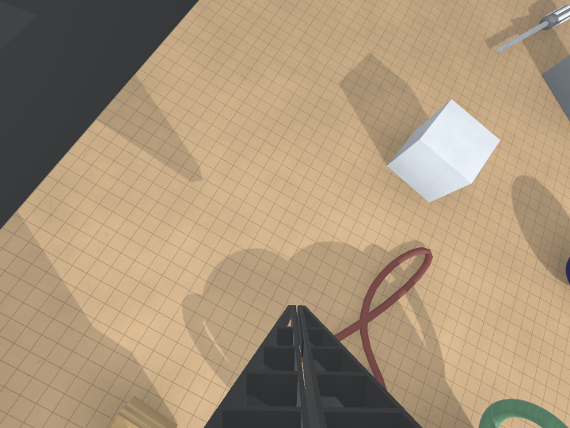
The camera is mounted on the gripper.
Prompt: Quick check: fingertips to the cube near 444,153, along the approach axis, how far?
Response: Approximately 75 mm

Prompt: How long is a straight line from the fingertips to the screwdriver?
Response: Approximately 422 mm

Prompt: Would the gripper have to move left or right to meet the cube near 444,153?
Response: Right

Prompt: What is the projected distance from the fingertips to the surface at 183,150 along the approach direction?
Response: Approximately 94 mm

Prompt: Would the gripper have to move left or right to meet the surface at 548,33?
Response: Right

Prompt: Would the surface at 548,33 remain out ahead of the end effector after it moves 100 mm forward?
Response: Yep

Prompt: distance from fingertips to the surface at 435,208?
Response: Approximately 174 mm

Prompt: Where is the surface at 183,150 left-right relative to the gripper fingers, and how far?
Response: Left 85 mm

